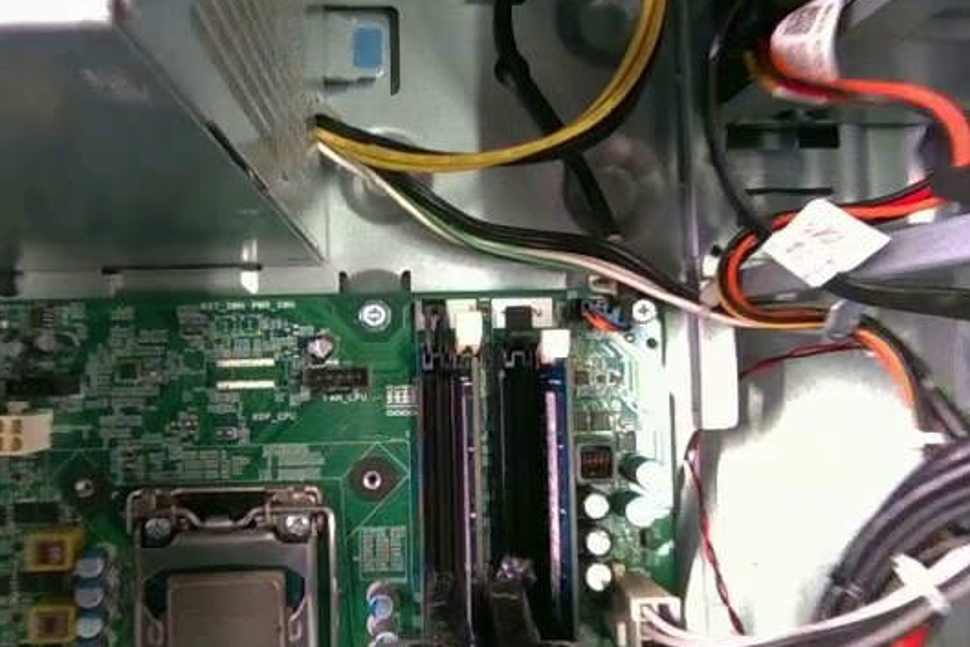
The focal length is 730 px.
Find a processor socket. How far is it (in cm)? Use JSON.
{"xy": [224, 616], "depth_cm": 18.4}
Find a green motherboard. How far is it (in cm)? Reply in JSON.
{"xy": [217, 389], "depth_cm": 19.2}
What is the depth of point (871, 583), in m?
0.150
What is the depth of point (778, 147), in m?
0.206
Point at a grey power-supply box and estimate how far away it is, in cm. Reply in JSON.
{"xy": [33, 114], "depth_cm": 7.3}
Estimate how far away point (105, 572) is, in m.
0.185
